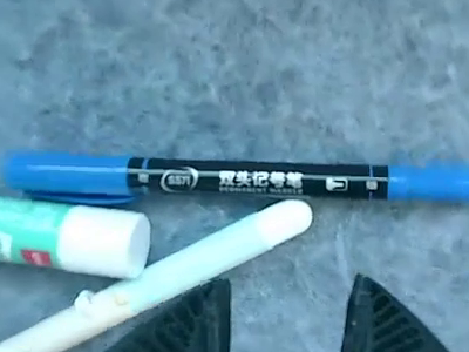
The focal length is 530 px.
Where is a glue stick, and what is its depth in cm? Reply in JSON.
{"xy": [14, 229], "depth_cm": 15.6}
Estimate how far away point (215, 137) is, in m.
0.159
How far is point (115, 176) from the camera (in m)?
0.154
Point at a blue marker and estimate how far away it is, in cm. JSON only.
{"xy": [246, 178], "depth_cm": 15.1}
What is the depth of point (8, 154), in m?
0.169
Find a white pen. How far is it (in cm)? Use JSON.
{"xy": [189, 264], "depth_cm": 15.8}
